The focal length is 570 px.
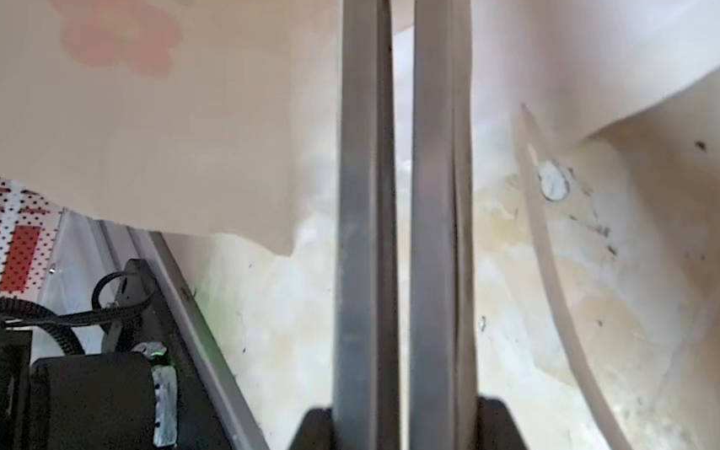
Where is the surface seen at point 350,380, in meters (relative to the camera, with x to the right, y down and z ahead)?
(-0.001, 0.021, 0.093)

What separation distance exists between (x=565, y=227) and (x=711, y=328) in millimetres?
42

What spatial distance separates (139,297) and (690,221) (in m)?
0.316

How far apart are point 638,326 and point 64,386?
246 mm

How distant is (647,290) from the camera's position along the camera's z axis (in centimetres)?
13.9

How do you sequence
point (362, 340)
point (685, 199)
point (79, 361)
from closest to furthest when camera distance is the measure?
1. point (362, 340)
2. point (685, 199)
3. point (79, 361)

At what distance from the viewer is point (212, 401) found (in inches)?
11.41

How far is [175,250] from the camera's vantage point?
36.0 cm

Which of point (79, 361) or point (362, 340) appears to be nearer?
point (362, 340)

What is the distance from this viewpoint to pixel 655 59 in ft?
0.445

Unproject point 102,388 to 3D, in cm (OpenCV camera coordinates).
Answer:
(-11.8, 6.7, 28.9)

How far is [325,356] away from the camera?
0.777 feet

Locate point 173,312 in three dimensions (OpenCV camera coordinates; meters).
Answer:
(-0.101, 0.041, 0.333)

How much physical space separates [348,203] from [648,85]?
0.090m

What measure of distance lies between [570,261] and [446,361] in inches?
3.12

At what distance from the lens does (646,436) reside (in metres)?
0.140

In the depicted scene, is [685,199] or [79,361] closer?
[685,199]

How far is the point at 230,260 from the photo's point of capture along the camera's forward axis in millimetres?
304

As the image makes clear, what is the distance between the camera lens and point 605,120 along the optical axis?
14.6 cm

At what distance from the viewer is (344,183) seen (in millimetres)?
100

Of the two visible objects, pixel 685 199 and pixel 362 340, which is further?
pixel 685 199

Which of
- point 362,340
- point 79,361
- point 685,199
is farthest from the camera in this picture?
point 79,361

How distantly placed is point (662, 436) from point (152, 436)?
0.791 ft
